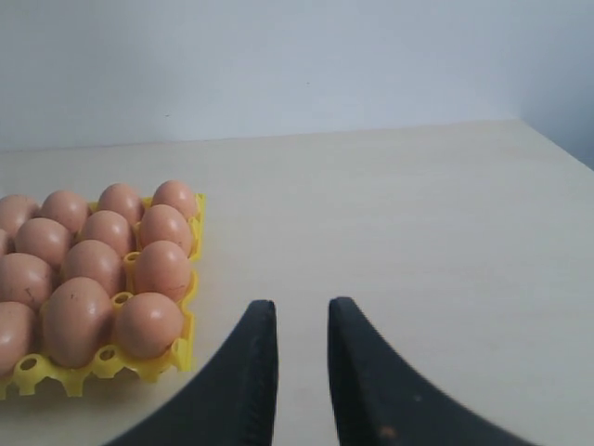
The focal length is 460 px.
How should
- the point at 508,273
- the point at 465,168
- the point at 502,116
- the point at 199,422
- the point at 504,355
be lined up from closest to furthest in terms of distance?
1. the point at 199,422
2. the point at 504,355
3. the point at 508,273
4. the point at 465,168
5. the point at 502,116

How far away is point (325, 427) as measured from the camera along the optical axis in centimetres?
29.6

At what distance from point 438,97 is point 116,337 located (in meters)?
0.572

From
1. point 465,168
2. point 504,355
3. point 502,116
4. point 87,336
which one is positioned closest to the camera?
point 87,336

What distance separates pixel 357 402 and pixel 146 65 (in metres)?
0.638

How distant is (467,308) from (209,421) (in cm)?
35.7

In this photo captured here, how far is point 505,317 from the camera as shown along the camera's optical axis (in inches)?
14.74

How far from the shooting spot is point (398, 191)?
55.1 cm

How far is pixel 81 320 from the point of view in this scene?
29.6cm

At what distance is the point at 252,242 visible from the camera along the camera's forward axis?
1.537ft

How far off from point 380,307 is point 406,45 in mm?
414

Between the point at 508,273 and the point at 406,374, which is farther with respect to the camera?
the point at 508,273

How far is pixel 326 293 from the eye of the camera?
40.3 centimetres

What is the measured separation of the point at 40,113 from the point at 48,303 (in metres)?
0.452

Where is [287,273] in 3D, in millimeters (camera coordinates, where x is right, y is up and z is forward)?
(-8, -63, 426)

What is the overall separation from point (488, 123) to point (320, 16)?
0.317 m

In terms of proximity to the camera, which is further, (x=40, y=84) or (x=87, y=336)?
(x=40, y=84)

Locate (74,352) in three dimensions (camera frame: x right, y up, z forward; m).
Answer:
(-0.141, -0.094, 0.295)

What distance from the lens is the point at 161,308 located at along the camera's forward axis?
304 mm

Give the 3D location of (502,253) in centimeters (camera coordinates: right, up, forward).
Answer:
(20.0, -4.6, 44.5)

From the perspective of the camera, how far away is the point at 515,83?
69.2 cm

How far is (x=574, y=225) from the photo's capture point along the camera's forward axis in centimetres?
48.2

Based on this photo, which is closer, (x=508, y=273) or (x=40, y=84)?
(x=508, y=273)
